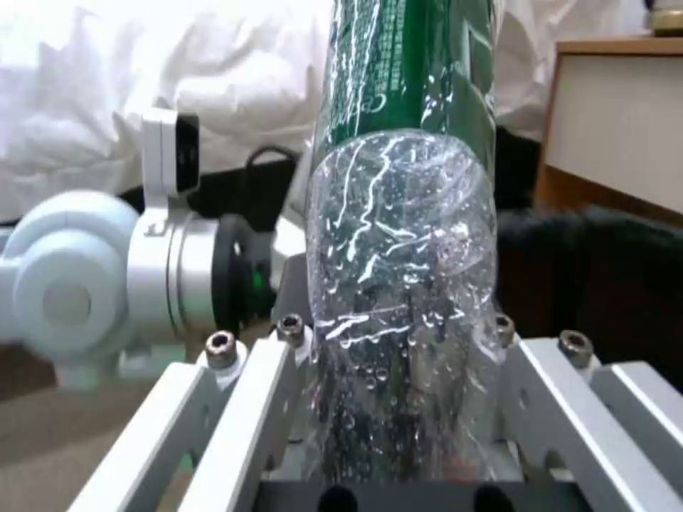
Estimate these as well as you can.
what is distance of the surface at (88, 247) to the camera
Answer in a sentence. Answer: The camera's distance to the surface at (88, 247) comes out to 22.4 cm.
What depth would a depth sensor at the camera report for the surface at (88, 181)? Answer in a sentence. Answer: Along the camera's viewing axis, the surface at (88, 181) is 47.2 cm out.
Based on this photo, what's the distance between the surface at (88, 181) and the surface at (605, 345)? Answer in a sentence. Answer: The surface at (605, 345) lies at a distance from the surface at (88, 181) of about 58.8 cm.
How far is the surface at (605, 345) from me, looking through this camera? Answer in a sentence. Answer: The surface at (605, 345) is at a depth of 22.0 cm.
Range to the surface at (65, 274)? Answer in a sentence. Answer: The estimated depth of the surface at (65, 274) from the camera is 21.8 cm.
